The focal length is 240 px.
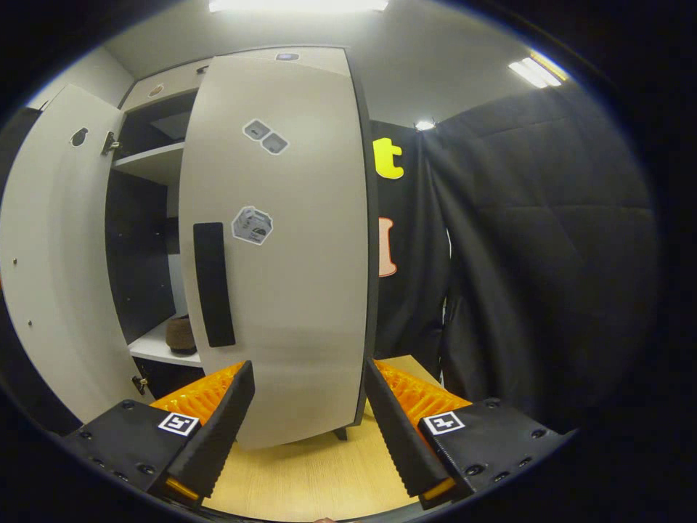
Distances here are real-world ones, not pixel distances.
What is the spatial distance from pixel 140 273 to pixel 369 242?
1.759 feet

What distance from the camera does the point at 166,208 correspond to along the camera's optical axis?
1.687 ft

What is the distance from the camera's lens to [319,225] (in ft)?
0.964

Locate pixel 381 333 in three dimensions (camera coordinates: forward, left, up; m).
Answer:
(1.145, -0.182, -0.417)

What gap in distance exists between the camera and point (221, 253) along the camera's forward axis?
21.3 cm

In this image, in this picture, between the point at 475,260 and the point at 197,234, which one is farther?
the point at 475,260

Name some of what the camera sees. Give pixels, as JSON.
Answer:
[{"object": "wooden floor", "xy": [308, 472]}]

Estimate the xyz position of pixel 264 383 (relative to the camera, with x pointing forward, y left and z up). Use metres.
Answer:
(0.281, 0.116, -0.207)

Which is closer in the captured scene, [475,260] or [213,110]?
[213,110]

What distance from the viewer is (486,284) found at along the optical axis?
2.789 feet

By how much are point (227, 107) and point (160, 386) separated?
69.3cm

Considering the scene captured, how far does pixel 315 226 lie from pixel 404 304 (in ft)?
3.295

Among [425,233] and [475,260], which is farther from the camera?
[425,233]

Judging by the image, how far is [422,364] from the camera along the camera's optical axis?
1.072 metres

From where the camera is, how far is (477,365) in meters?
0.831

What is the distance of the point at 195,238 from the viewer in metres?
0.199

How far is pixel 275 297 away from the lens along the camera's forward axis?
27.7 cm

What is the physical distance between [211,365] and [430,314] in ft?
3.515
